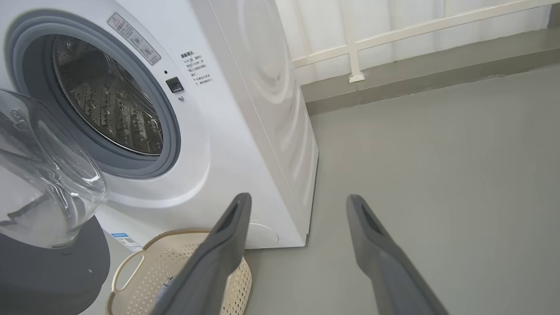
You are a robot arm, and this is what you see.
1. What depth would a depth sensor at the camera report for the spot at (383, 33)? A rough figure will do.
Roughly 100 cm.
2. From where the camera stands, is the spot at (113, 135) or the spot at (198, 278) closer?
The spot at (198, 278).
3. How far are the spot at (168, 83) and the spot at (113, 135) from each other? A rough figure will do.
Roughly 33 cm.
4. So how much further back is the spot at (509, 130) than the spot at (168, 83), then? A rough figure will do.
Roughly 27 cm.
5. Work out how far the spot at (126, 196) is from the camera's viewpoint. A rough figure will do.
Roughly 61 cm.
